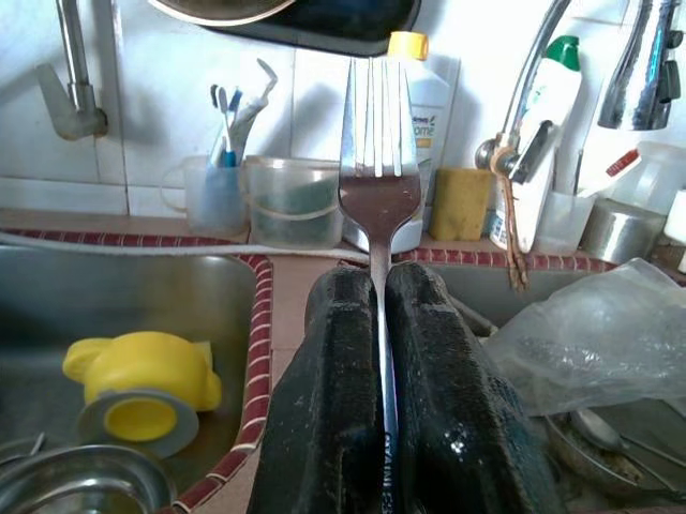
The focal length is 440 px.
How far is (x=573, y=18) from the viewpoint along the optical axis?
19.79 inches

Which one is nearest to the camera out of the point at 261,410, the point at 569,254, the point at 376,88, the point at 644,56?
the point at 376,88

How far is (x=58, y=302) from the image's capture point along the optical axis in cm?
45.6

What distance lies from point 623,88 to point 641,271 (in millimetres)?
226

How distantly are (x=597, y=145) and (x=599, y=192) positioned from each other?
0.06m

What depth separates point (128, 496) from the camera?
13.21 inches

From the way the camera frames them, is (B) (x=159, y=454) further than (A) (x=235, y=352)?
No

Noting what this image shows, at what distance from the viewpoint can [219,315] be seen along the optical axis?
1.549 ft

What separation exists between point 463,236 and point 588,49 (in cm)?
26.8

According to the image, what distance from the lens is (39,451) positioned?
15.20 inches

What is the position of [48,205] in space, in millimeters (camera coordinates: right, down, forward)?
(-347, -56, 503)

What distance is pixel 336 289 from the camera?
0.291ft

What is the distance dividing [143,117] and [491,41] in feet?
1.34

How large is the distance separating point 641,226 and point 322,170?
1.342 feet

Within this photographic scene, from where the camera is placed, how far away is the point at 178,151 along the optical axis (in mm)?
502

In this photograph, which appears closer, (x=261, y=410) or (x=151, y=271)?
(x=261, y=410)

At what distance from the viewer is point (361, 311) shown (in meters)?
0.08

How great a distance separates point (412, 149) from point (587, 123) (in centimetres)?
53.3

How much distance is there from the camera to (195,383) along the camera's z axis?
0.39m

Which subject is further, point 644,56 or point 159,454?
point 159,454

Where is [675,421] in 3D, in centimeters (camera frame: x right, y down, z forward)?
(34.2, 17.5, 44.1)

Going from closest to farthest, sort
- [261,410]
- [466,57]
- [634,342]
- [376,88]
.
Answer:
[376,88] < [261,410] < [634,342] < [466,57]

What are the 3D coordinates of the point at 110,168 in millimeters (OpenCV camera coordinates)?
(-272, -98, 499)
